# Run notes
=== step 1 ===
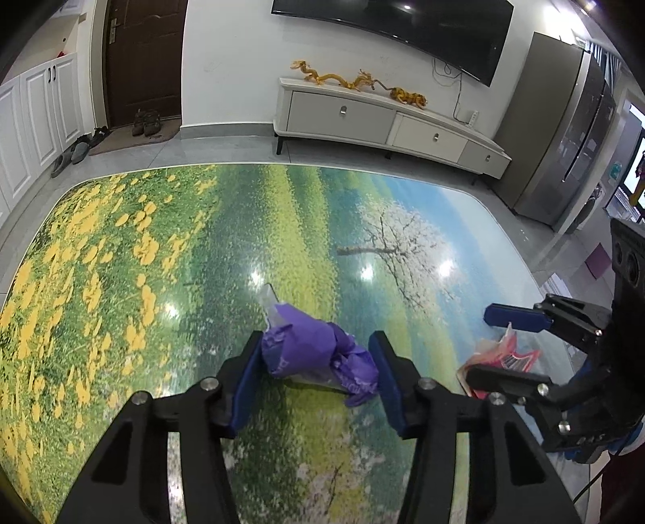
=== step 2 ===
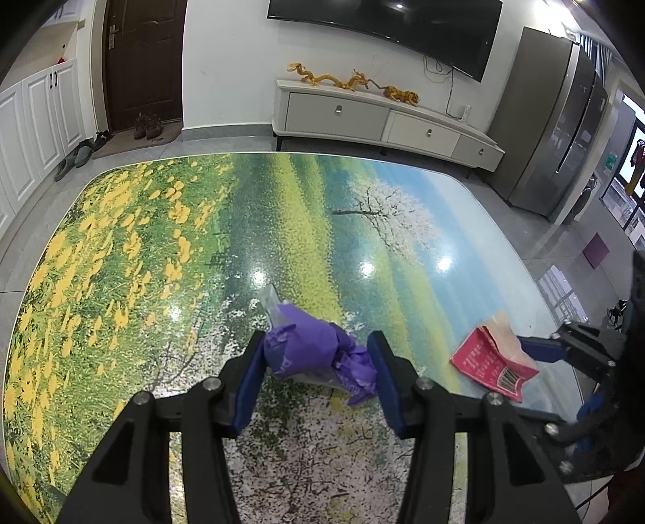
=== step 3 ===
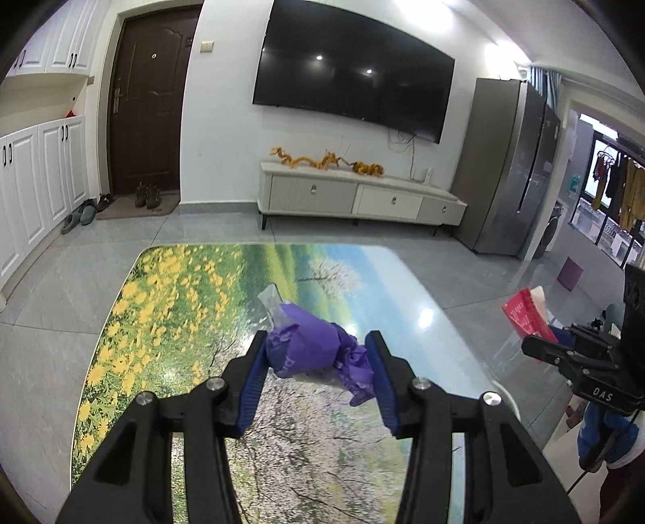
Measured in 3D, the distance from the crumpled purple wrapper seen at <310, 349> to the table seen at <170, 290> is 35.9 cm.
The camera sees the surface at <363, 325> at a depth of 37.5 cm.
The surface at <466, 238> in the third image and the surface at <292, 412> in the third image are 237.1 cm apart.
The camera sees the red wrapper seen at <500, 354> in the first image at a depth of 13.4 cm.
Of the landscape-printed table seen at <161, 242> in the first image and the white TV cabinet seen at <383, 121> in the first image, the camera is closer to the landscape-printed table.
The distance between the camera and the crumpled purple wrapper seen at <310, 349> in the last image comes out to 9.7 cm.
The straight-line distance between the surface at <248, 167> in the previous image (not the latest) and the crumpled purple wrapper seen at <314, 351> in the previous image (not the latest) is 24.1 cm.
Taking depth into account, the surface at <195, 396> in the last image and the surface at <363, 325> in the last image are 32.9 cm apart.
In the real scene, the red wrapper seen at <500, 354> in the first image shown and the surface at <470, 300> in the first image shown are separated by 5.6 cm, point to point.
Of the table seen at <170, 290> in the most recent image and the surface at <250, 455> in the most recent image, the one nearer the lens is the surface at <250, 455> in the most recent image.
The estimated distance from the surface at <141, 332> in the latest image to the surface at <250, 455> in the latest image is 22.5 cm.
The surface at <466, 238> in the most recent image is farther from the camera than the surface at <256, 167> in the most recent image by 43.1 cm.
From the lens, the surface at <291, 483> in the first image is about 8.5 cm away.
